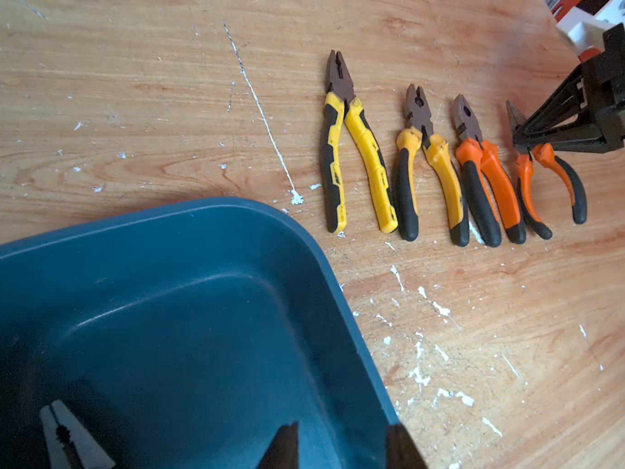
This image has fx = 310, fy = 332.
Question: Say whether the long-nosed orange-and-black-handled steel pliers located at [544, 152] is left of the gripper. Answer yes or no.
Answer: No

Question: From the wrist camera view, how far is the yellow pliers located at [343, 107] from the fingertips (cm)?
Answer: 25.1 centimeters

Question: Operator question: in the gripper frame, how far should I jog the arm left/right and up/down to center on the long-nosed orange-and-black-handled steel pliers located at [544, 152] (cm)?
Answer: 21.6 centimeters to the right, 4.2 centimeters up

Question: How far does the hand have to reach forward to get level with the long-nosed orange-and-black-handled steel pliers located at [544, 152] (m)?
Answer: 0.271 meters

